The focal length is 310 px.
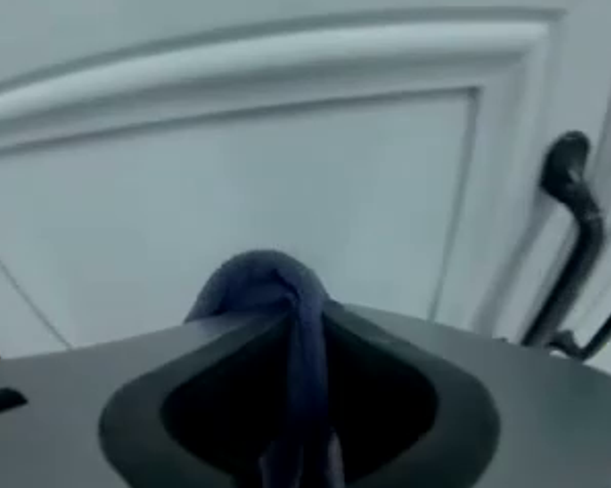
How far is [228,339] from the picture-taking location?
9.2 cm

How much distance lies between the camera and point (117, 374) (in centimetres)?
6.9

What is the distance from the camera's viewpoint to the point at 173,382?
0.221 ft

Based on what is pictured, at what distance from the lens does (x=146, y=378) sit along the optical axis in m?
0.068
